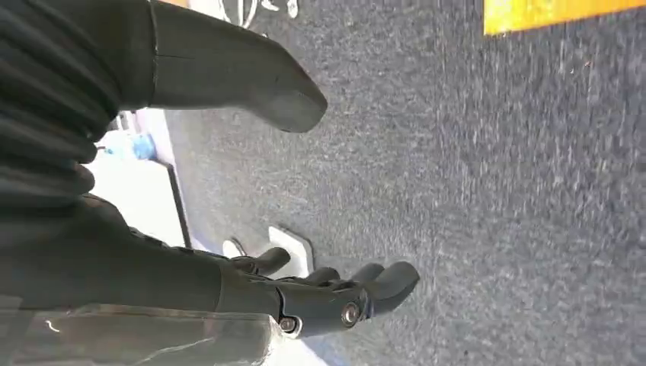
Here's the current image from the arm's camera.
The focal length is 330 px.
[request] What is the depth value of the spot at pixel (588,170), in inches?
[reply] 18.3 inches
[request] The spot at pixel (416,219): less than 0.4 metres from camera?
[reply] no
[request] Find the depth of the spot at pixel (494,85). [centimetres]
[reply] 53.7 centimetres
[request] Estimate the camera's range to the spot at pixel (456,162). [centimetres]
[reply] 62.6 centimetres
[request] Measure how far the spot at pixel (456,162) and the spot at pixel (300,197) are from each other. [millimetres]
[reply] 576 millimetres
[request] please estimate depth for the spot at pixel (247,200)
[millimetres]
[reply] 1425 millimetres
